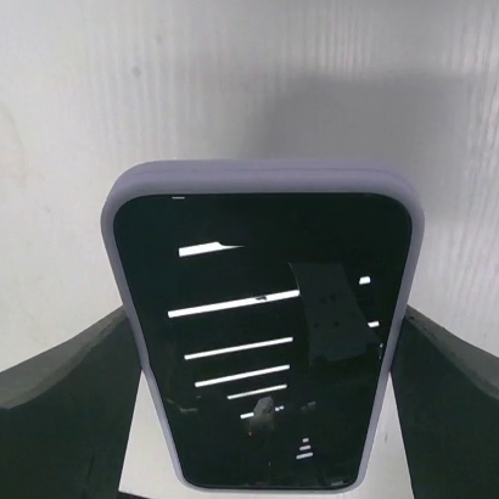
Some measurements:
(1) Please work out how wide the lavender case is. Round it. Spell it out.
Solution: seven centimetres
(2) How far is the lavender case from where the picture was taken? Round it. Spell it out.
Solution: fourteen centimetres
